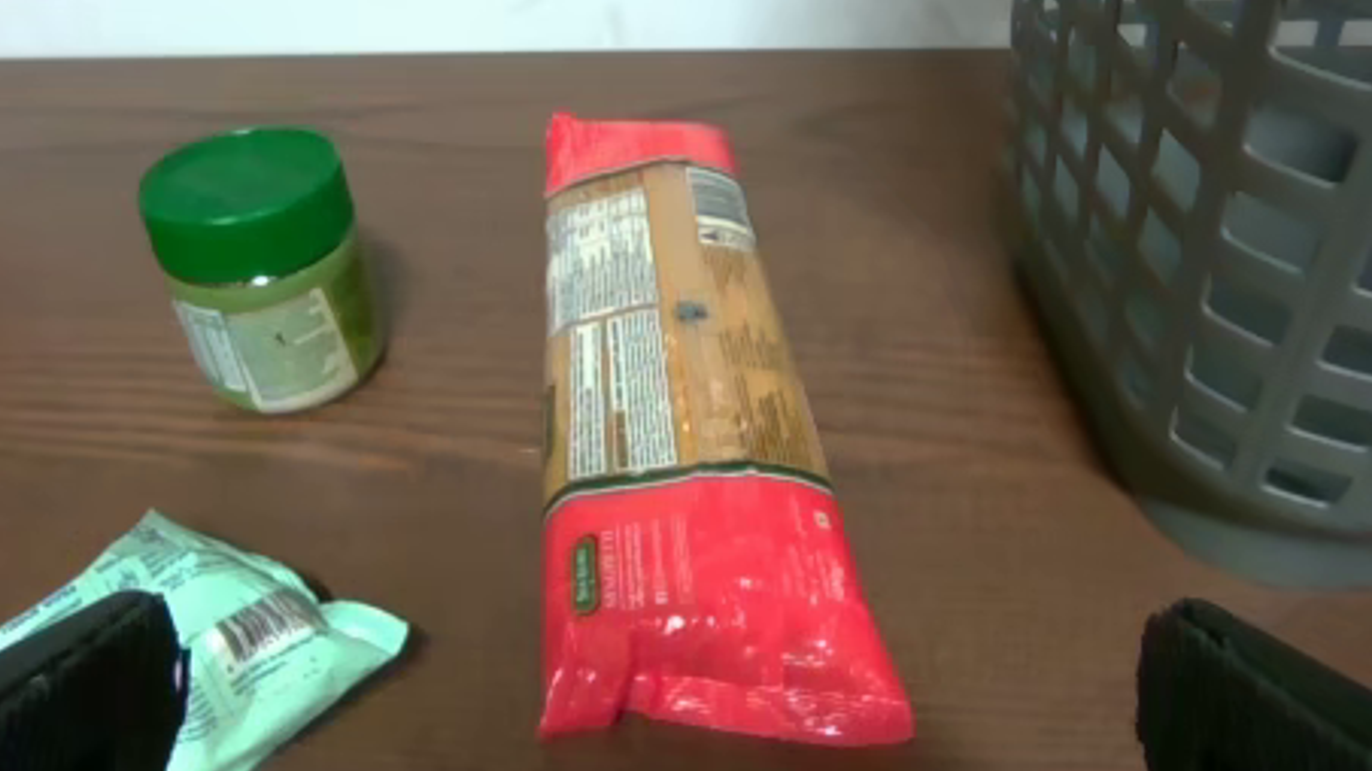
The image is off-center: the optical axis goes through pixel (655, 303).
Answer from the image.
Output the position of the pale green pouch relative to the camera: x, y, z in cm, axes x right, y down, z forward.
[-9.2, 8.4, 24.0]
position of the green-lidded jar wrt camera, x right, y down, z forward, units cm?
[-13.4, -3.3, 31.6]
